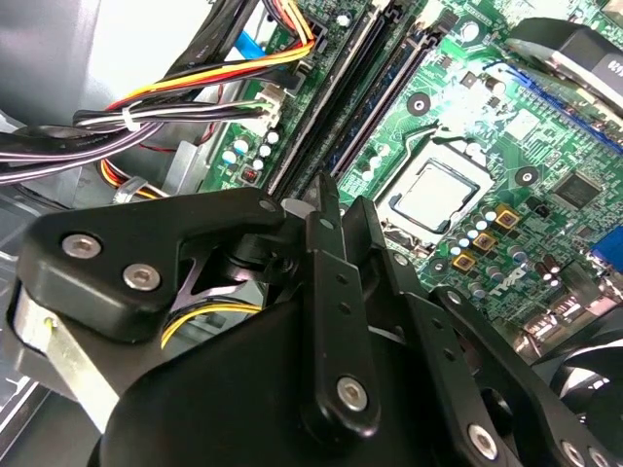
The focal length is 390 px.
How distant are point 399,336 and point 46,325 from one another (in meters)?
0.077

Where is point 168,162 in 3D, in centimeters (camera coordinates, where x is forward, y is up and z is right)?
(24.3, 4.2, -8.9)

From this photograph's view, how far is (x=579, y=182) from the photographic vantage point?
212 millimetres

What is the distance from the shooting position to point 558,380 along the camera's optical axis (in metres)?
0.214

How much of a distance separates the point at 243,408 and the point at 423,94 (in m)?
0.180

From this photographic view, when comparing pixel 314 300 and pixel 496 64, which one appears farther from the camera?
pixel 496 64

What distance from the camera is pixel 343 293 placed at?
89 millimetres

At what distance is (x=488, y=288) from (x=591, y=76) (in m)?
0.166

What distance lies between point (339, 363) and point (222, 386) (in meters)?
0.020

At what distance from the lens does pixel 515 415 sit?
0.091 m

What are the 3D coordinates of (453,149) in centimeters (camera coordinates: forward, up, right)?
(20.6, 4.3, 7.7)

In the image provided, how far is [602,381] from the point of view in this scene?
193 mm

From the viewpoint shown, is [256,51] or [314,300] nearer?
[314,300]

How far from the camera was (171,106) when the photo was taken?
15.6 cm

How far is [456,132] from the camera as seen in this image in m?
0.205

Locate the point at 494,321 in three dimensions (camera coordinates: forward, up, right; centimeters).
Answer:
(27.4, -6.5, 13.1)

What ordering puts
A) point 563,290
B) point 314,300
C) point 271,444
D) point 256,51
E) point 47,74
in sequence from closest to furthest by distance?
point 271,444
point 314,300
point 256,51
point 47,74
point 563,290

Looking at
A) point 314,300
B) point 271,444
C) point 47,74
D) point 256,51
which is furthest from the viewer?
point 47,74

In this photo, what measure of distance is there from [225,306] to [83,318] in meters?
0.172

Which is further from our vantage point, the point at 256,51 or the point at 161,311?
the point at 256,51

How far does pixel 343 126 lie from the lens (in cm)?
20.5

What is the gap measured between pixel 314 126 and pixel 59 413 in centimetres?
21.3

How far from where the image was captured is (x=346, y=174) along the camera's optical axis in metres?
0.222
